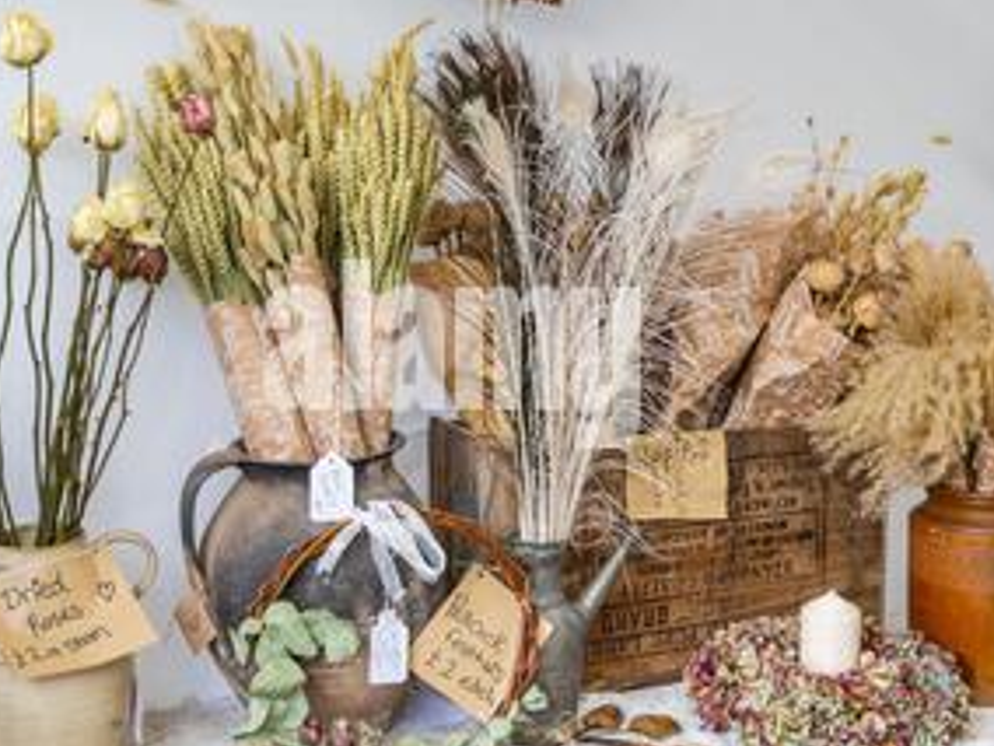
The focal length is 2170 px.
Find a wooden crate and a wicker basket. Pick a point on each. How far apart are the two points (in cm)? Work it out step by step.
Wooden crate: pixel (691, 558), depth ≈ 237.8 cm
Wicker basket: pixel (355, 674), depth ≈ 217.5 cm
Offset in the image plane ≈ 37.4 cm
Depth offset = 237.8 - 217.5 = 20.3 cm
Total distance = sqrt(offset in the image plane^2 + depth offset^2) = sqrt(37.4^2 + 20.3^2) = 42.6 cm
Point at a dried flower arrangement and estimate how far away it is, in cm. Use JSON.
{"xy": [568, 246], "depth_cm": 225.7}
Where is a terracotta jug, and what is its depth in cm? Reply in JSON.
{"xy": [40, 709], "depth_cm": 208.8}
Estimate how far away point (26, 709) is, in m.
2.086
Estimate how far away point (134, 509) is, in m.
2.414
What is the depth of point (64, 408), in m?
2.152
